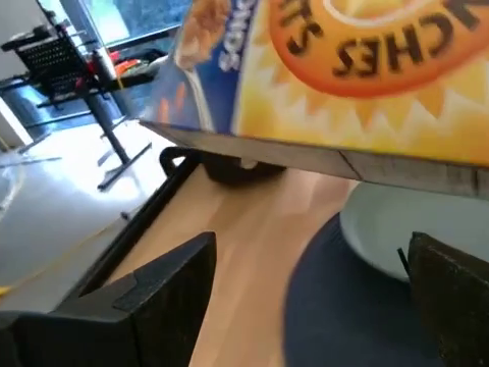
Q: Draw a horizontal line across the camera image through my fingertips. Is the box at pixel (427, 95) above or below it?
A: Above
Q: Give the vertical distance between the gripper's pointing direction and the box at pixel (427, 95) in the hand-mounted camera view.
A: Up by 1.7 inches
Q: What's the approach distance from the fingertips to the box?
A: 2.1 inches
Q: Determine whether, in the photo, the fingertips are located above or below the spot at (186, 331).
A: Above
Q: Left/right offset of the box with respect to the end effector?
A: Right by 2.2 inches
